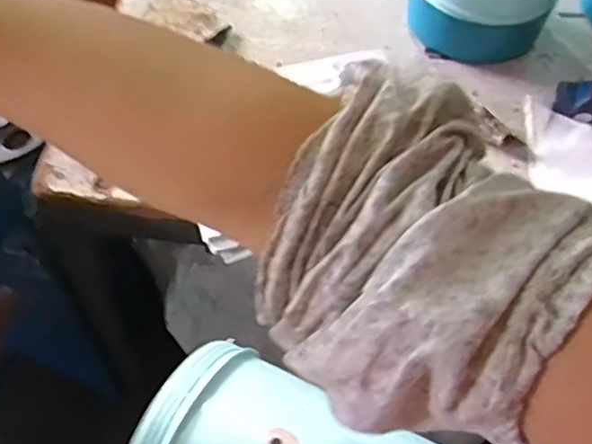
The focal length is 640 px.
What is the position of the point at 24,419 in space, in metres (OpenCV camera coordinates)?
(-0.508, 0.369, 1.144)

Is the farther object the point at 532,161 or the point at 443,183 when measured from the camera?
the point at 532,161

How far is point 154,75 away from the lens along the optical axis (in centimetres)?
22.7

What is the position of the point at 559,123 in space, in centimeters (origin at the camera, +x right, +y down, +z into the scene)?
(27.5, -10.2, 69.6)

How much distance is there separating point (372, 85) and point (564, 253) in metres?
0.08

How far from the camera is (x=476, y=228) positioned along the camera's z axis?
203 millimetres

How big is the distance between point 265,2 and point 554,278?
0.69 metres

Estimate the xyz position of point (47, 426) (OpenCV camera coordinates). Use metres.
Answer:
(-0.476, 0.391, 1.171)

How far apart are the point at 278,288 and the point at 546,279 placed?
8.8 centimetres

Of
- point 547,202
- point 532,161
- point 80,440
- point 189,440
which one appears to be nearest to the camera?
point 547,202

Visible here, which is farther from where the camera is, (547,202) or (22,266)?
(22,266)

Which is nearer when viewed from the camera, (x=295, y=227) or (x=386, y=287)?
(x=386, y=287)

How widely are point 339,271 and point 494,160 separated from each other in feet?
1.61

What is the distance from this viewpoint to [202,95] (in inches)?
8.87

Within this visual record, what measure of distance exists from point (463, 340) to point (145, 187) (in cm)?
13.3

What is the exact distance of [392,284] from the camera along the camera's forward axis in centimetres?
19.7

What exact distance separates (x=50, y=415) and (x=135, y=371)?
0.45 metres

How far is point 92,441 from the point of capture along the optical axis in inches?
47.84

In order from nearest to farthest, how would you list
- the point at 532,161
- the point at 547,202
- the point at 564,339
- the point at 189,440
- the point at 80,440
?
the point at 564,339, the point at 547,202, the point at 189,440, the point at 532,161, the point at 80,440

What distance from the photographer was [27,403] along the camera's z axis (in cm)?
115.6

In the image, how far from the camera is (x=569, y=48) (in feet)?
2.54

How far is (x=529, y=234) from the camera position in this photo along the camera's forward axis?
0.677ft

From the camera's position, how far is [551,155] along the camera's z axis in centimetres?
66.1
